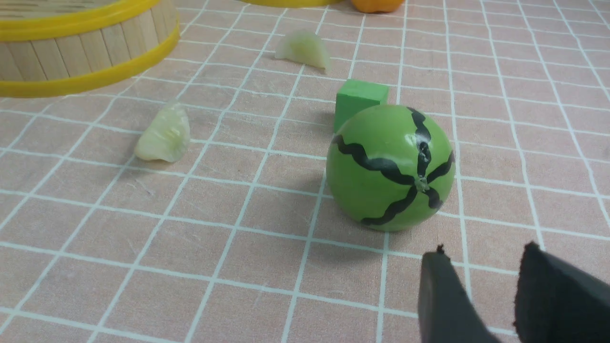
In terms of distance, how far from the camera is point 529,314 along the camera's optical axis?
0.338 ft

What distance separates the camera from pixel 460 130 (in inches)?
14.18

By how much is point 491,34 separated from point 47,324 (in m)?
0.49

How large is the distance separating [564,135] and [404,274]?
0.677 ft

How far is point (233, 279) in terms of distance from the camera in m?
0.25

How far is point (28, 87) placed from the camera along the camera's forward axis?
1.221ft

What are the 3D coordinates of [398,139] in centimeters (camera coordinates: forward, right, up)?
(23.3, 4.5, 2.1)

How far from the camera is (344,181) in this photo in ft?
0.81

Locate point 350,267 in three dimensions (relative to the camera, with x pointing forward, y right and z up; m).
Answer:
(0.259, 0.022, -0.053)

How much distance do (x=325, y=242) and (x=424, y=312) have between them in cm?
18.1

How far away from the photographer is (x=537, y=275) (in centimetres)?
9.8

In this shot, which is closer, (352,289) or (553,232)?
(352,289)

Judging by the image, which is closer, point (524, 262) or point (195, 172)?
point (524, 262)

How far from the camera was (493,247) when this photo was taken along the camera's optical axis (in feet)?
0.89

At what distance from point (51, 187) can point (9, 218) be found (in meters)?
0.03

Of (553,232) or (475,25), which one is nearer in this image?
(553,232)

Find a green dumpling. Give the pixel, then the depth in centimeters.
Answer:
[165,136], 32.1 centimeters

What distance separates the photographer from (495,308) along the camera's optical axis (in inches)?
9.46
